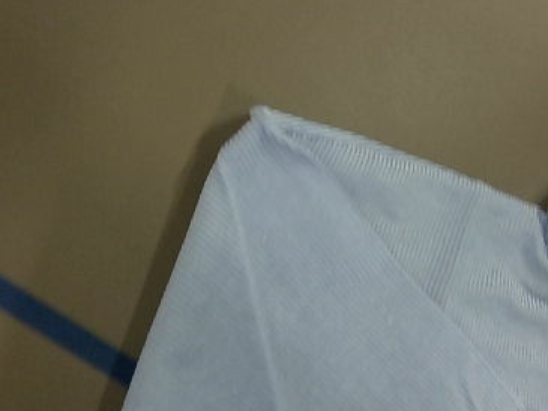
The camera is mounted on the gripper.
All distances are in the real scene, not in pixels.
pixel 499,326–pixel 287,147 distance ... 5.9 in
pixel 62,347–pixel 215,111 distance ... 4.7 in
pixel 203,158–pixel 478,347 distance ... 6.7 in
